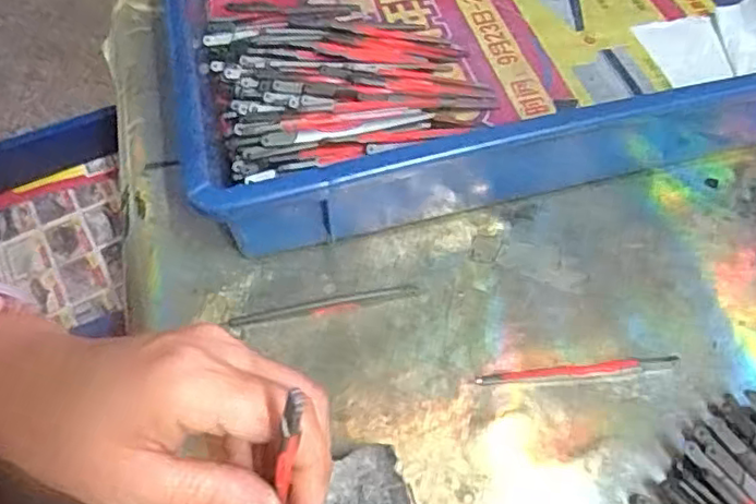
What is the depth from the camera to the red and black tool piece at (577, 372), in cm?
34.2
